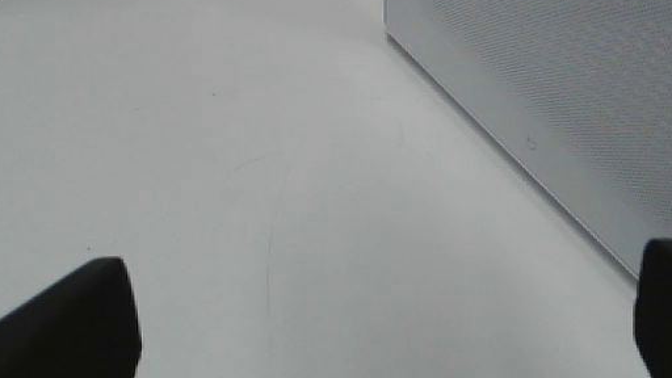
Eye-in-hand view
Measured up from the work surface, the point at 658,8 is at 18 centimetres.
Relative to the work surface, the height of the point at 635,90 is 13 centimetres.
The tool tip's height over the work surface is 24 centimetres.
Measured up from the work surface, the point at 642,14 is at 17 centimetres.
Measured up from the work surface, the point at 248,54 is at 0 centimetres.
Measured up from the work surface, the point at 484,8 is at 10 centimetres.
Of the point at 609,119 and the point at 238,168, the point at 238,168 is lower.
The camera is 36 centimetres above the work surface.
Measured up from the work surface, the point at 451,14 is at 8 centimetres.
